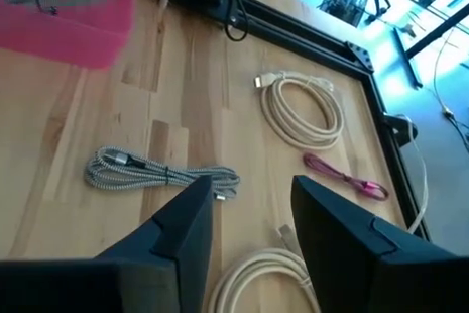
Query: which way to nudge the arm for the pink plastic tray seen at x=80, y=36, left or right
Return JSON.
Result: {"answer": "left"}
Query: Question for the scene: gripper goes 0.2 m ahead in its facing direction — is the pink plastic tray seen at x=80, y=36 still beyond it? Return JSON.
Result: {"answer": true}
